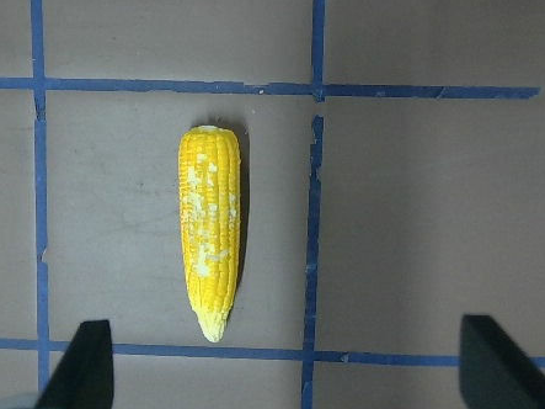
(1) So how long's the corn, in inches?
Solution: 8 in
(2) Confirm or deny: the corn is wider than 1 in.
Solution: yes
